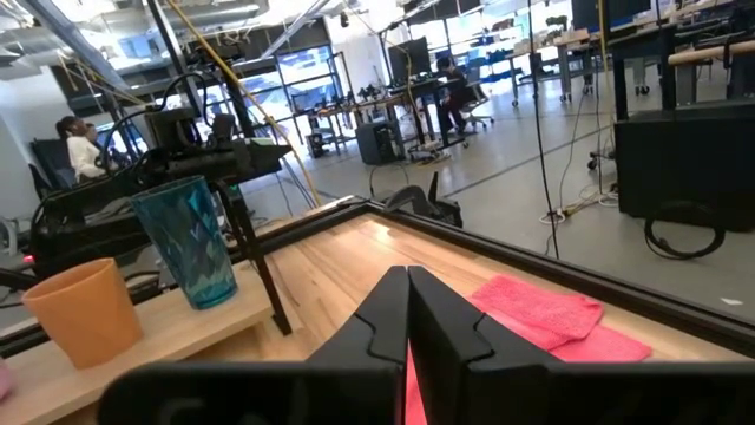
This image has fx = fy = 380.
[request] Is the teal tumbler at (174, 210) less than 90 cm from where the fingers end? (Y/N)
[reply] Y.
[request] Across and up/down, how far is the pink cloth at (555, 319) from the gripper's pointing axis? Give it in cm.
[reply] 16.5 cm to the right; 16.8 cm down.
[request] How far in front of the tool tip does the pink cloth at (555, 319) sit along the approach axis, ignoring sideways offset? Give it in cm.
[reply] 21.5 cm.
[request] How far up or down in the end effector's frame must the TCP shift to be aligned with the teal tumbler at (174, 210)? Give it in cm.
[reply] 9.3 cm down.
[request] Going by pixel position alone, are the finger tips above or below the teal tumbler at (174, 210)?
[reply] Below.
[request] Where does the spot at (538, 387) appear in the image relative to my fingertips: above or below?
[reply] Below.
